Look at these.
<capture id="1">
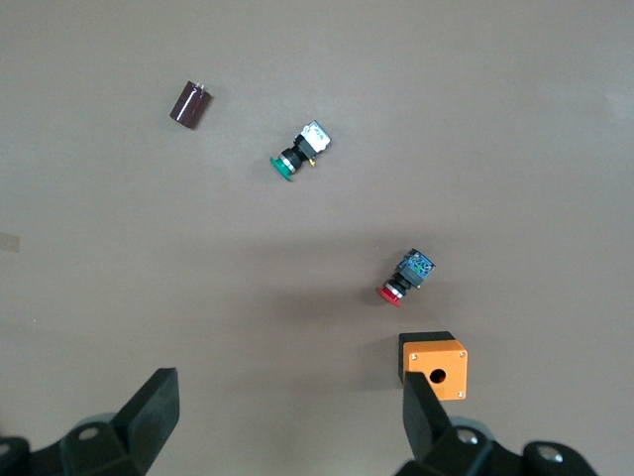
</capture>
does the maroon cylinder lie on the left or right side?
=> left
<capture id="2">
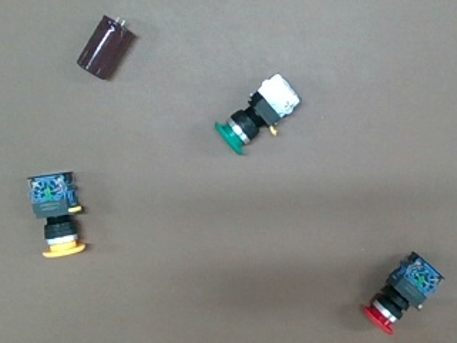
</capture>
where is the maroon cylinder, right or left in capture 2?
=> left
